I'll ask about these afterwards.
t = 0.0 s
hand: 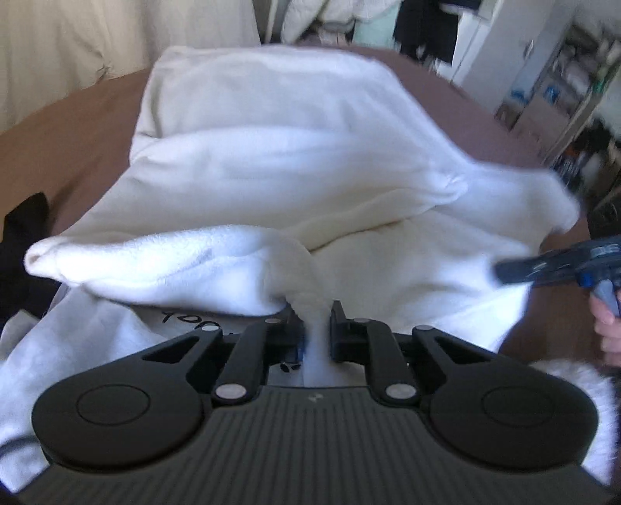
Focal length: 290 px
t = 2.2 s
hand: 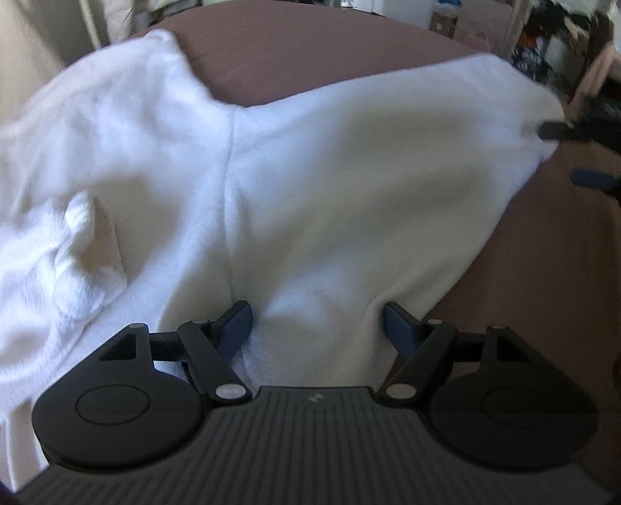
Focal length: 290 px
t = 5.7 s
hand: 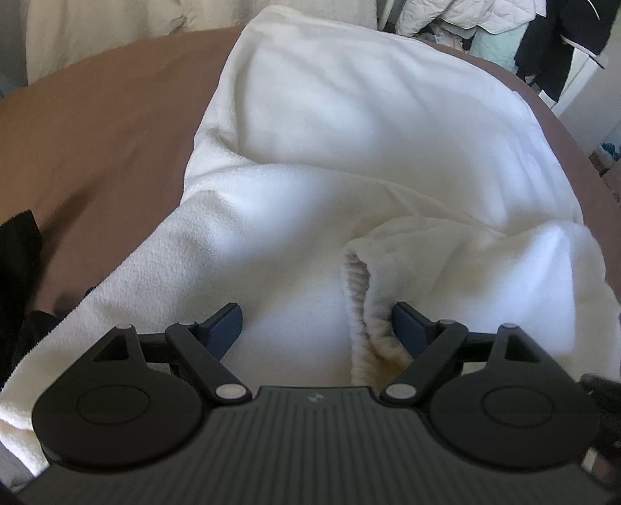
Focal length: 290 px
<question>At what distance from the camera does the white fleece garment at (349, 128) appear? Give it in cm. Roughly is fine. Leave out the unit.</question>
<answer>24</answer>
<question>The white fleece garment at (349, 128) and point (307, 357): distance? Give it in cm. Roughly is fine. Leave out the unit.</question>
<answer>19</answer>
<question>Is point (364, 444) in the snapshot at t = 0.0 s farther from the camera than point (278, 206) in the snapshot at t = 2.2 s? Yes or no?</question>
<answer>No</answer>
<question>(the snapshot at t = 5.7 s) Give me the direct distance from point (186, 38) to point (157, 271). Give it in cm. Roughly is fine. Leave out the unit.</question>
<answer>36</answer>
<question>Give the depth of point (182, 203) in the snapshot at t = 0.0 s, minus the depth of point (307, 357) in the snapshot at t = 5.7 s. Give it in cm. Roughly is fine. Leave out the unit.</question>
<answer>11</answer>
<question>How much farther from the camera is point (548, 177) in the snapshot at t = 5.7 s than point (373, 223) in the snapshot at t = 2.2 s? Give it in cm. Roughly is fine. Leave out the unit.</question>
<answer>12</answer>
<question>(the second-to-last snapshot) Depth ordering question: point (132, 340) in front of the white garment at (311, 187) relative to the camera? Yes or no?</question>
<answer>Yes</answer>
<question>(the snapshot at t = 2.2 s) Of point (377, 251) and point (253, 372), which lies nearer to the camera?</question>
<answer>point (253, 372)</answer>
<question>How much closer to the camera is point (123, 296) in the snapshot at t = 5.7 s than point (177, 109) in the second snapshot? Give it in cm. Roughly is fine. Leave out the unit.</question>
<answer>9</answer>
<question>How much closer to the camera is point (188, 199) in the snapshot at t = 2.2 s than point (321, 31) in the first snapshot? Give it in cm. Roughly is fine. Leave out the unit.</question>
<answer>84</answer>
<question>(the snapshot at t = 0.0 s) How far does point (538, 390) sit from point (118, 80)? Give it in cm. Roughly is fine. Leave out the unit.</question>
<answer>62</answer>
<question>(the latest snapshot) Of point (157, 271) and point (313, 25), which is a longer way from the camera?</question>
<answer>point (313, 25)</answer>
